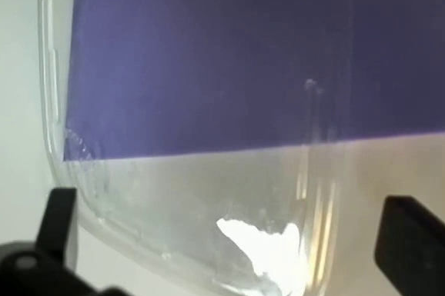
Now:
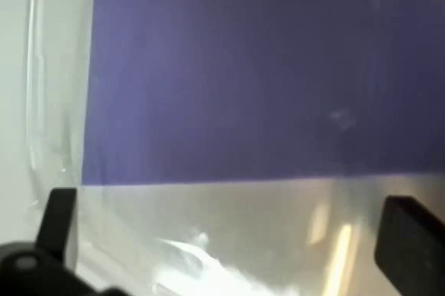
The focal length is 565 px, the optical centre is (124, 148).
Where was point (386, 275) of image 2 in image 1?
on the gripper
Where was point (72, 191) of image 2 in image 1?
on the gripper
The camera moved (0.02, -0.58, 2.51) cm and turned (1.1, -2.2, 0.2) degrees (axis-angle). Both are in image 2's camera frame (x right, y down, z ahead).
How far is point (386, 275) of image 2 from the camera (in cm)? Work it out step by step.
Same point in image 1: it moves with the camera, so can't triangulate
Depth by eye ~ 15.5 cm
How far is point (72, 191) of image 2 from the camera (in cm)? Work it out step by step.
Same point in image 1: it moves with the camera, so can't triangulate
Depth by eye ~ 15.0 cm
